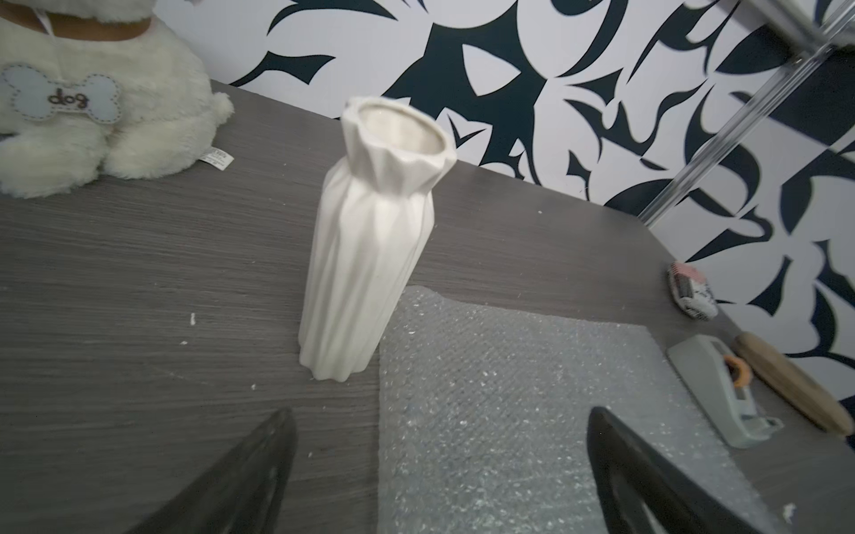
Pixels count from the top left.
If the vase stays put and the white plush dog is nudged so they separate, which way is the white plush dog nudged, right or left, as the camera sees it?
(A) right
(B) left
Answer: (B)
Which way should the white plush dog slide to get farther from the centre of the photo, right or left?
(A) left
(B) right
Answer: (A)
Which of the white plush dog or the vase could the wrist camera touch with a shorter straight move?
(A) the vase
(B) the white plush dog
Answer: (A)
